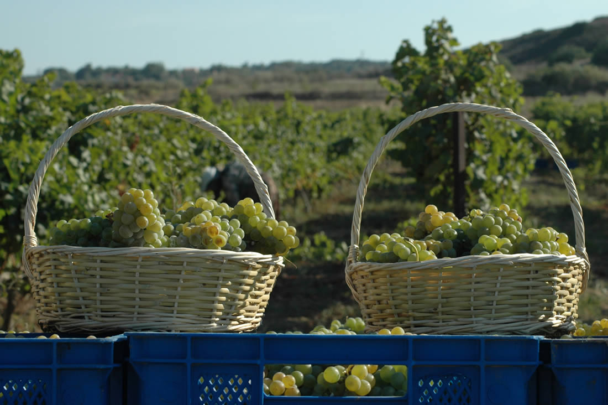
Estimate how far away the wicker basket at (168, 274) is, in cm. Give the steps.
Edge pixels: (24, 217), (275, 217)
Real size ≈ 32.2 cm
Size in the image = 275 - 24 = 251 px
Focal length ≈ 2230 px
Distance = focal length * real size / size in the image = 2230 * 32.2 / 251 = 286.1 cm
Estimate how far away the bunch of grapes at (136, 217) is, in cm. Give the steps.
Edge pixels: (139, 189), (139, 246)
Real size ≈ 7.5 cm
Size in the image = 246 - 189 = 57 px
Distance = focal length * real size / size in the image = 2230 * 7.5 / 57 = 293.4 cm
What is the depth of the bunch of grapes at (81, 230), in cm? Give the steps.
Edge pixels: (50, 232), (111, 232)
Real size ≈ 8.1 cm
Size in the image = 111 - 50 = 61 px
Distance = focal length * real size / size in the image = 2230 * 8.1 / 61 = 296.1 cm
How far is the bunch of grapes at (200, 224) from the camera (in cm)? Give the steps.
Edge pixels: (164, 226), (244, 232)
Real size ≈ 10.7 cm
Size in the image = sqrt((244 - 164)^2 + (232 - 226)^2) = 80 px
Distance = focal length * real size / size in the image = 2230 * 10.7 / 80 = 298.3 cm
